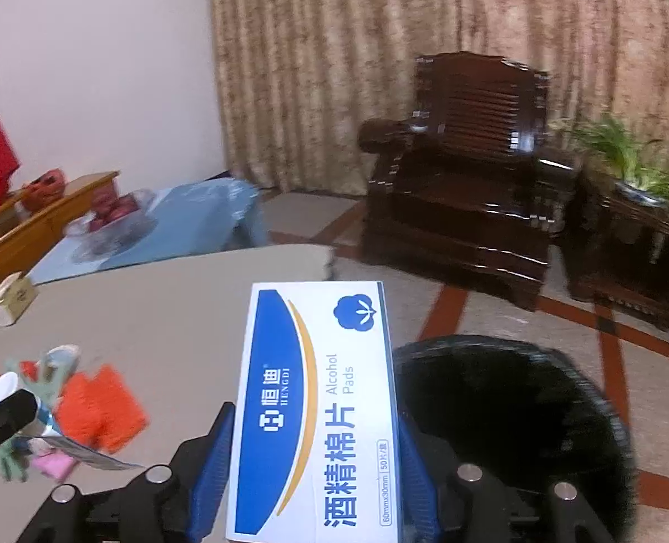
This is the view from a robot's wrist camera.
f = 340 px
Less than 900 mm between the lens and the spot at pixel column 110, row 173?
no
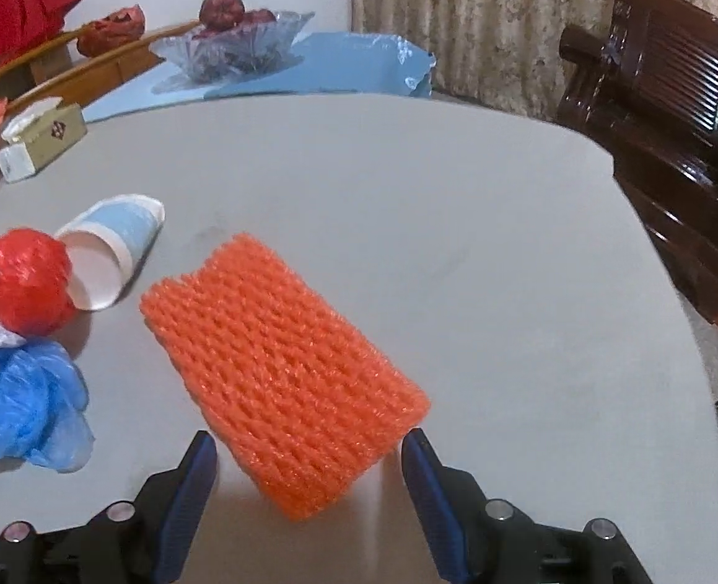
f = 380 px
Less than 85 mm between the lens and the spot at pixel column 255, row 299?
no
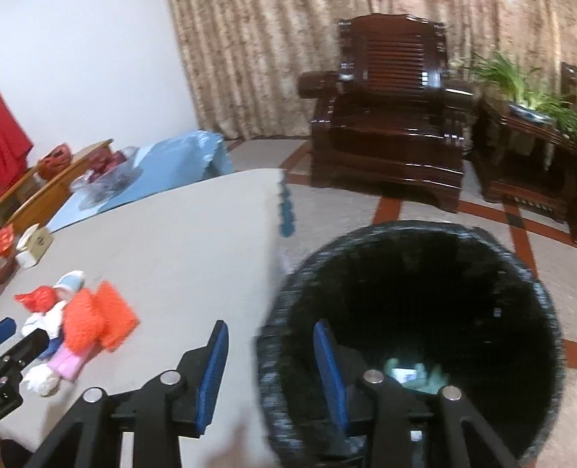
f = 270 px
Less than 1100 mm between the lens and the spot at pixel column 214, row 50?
no
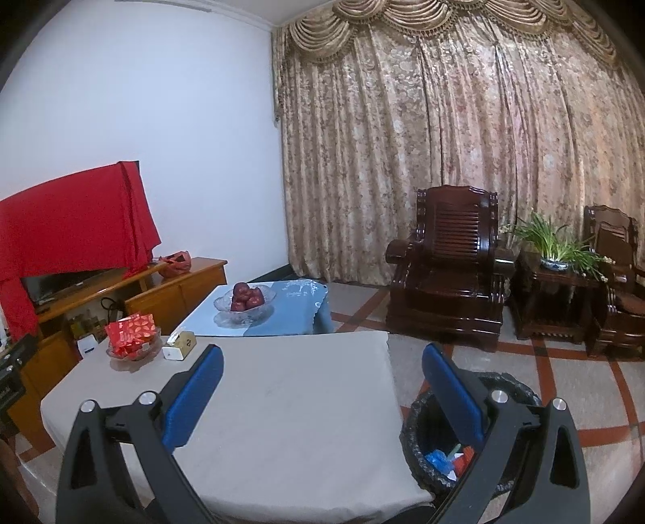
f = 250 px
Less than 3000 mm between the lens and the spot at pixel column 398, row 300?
yes
